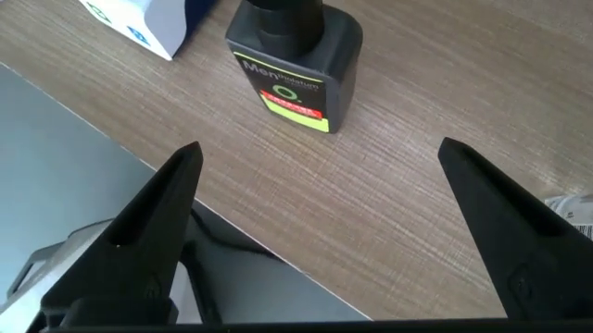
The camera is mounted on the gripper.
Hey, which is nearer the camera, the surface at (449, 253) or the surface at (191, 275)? surface at (449, 253)
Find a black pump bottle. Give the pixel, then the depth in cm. (296, 66), 14.6 centimeters
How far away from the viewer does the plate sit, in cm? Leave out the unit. Not in frame.
